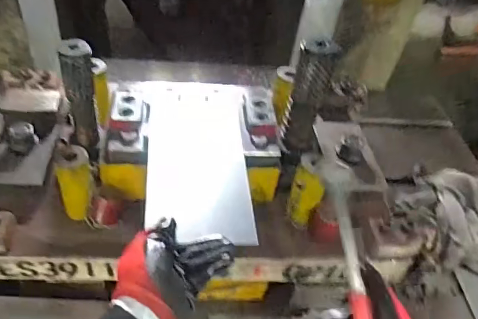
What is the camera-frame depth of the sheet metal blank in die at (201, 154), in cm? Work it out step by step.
Edges: (197, 84), (197, 239)
Physical span parallel to the image plane ~ 19.9 cm
Span in pixels = 239 - 84 = 155 px
Focal length ~ 440 px
Distance = focal length * physical span / span in pixels = 440 * 19.9 / 155 = 56.5 cm
